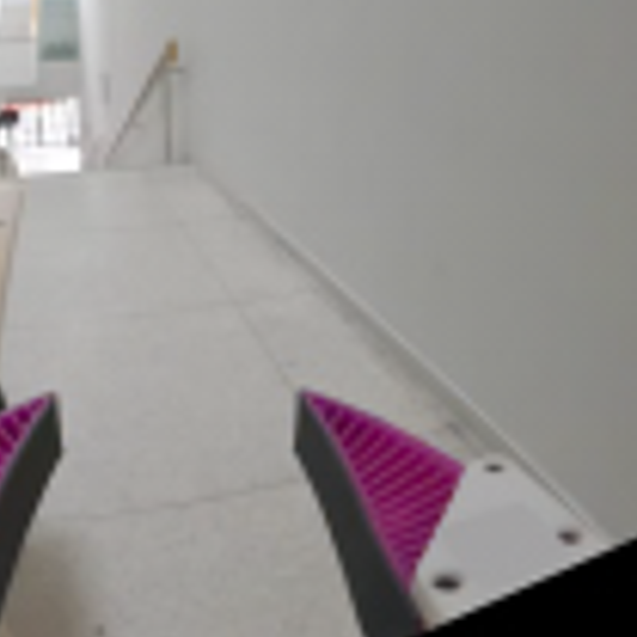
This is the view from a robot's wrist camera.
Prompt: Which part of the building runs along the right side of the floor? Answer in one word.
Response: Wall

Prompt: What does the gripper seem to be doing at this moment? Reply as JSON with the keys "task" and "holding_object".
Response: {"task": "no clear task; the open gripper is facing along a pale walkway", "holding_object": false}

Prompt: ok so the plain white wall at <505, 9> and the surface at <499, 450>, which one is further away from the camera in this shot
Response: surface at <499, 450>

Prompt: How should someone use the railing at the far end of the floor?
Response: Hold it by the slanted rail along its top with a steady grip.

